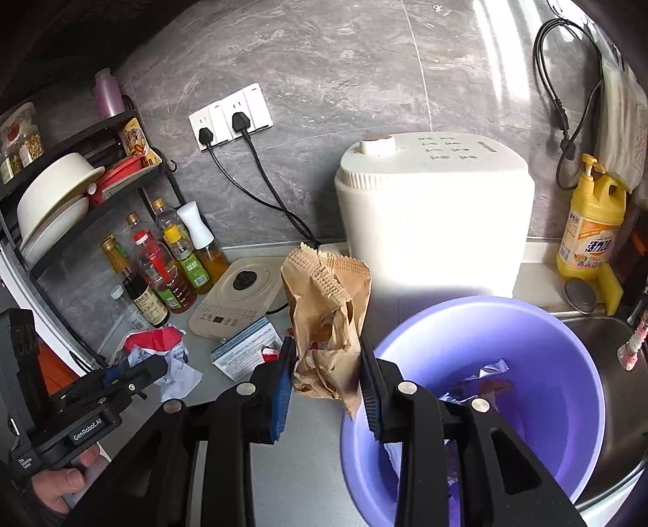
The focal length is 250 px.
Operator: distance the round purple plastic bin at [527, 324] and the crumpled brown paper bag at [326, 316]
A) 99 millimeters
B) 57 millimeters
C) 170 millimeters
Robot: C
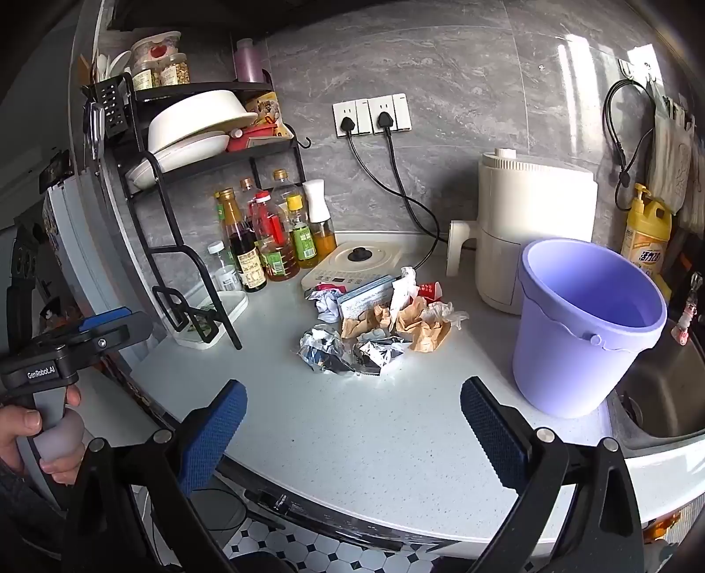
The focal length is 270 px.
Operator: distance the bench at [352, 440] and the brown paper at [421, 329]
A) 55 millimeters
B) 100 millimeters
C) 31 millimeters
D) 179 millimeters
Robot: D
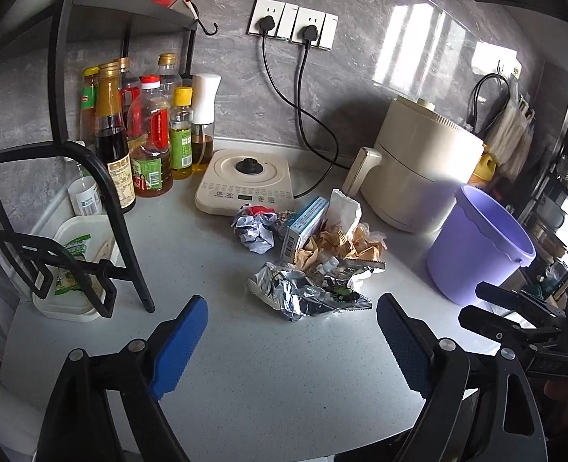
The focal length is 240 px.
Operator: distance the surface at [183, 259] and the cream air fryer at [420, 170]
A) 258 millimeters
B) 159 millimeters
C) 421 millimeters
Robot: C
